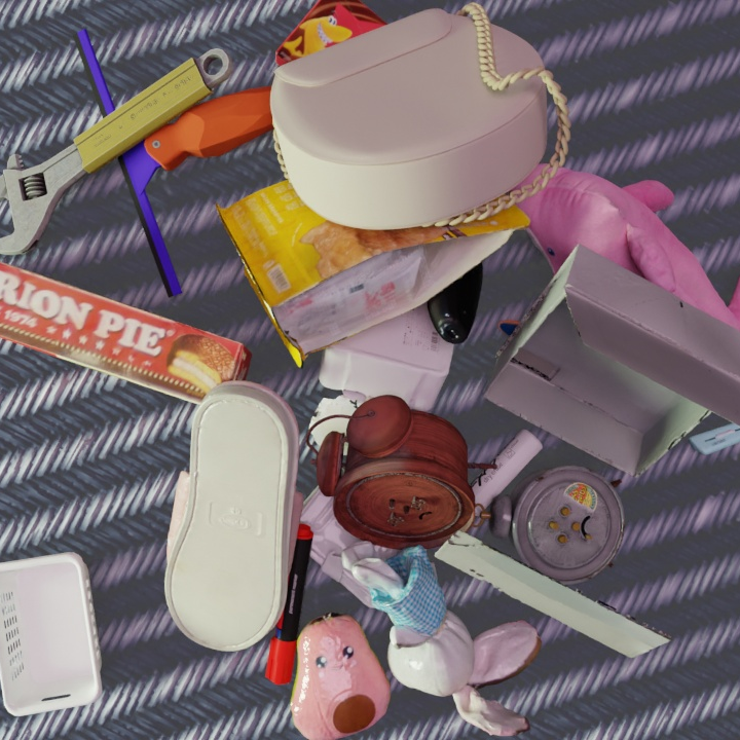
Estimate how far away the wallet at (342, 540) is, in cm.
84.2
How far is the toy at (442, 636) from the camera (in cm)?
80.5
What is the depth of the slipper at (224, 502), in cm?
78.3
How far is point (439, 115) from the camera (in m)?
0.69
